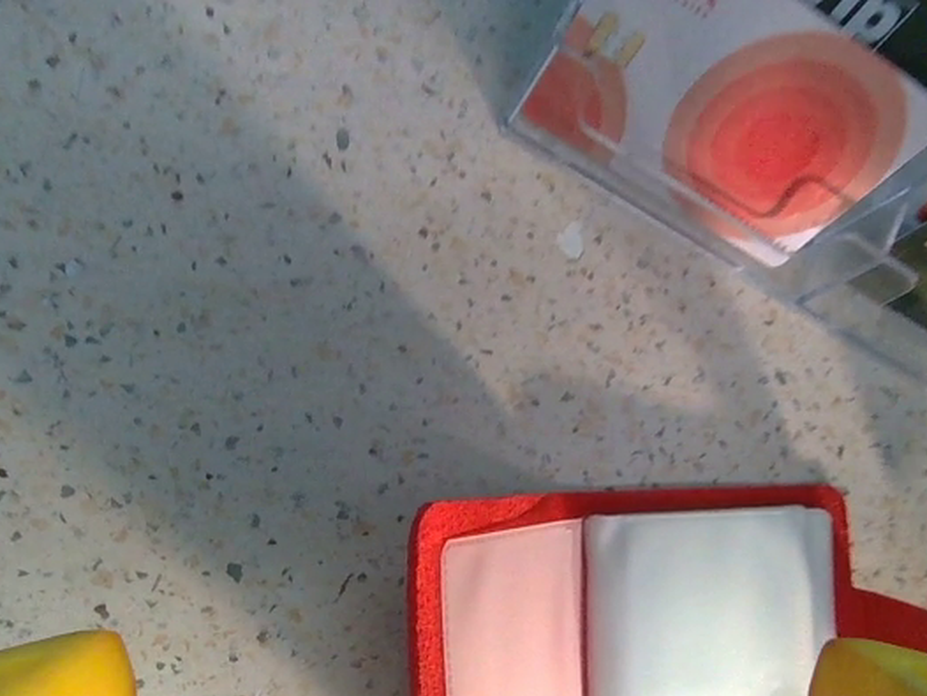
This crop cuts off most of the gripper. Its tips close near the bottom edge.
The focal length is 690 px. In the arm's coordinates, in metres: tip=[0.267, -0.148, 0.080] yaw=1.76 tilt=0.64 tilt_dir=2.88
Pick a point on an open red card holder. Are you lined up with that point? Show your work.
Open red card holder: pixel (689, 670)
Where the gripper would land if lowered vertically: (377, 596)
Gap right in the picture ≈ 0.080 m
Gap up in the picture ≈ -0.022 m
Picture right, in the arm's axes = (cos(yaw), sin(yaw)) = (cos(1.76), sin(1.76)) = (-0.188, 0.982)
Picture up, in the arm's axes = (-sin(yaw), cos(yaw)) = (-0.982, -0.188)
Move = gap right × picture right + gap up × picture up = 0.080 × (-0.188, 0.982) + (-0.022) × (-0.982, -0.188) = (0.007, 0.083) m
Target = tip + move = (0.267, -0.148) + (0.007, 0.083) = (0.274, -0.065) m
Distance to move = √(0.007² + 0.083²) = 0.083 m
Lined up (within 0.02 m)? 0.083 ≥ 0.02, so no
